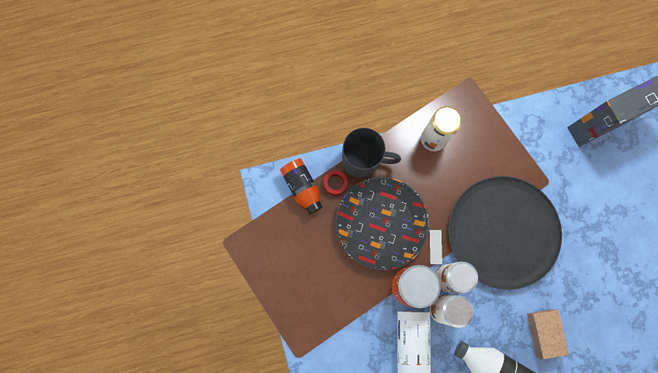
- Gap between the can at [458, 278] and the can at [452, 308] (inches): 0.2 inches
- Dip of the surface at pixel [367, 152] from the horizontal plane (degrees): 0°
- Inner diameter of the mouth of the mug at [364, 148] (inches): 3.0 inches
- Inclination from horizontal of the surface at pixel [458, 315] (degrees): 0°
